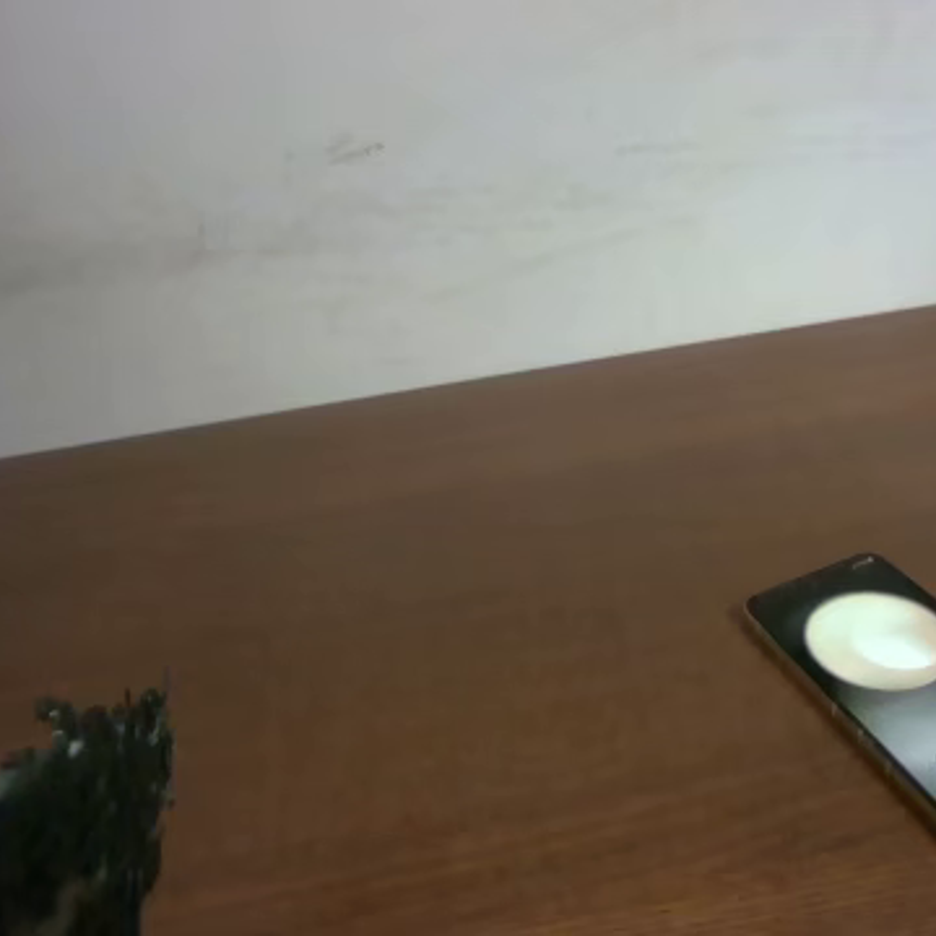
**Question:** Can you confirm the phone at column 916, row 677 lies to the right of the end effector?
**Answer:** yep

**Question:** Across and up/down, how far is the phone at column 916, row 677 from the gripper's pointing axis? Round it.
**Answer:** right: 0.13 metres and down: 0.14 metres

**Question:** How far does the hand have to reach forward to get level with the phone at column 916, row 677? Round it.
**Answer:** about 0.18 metres

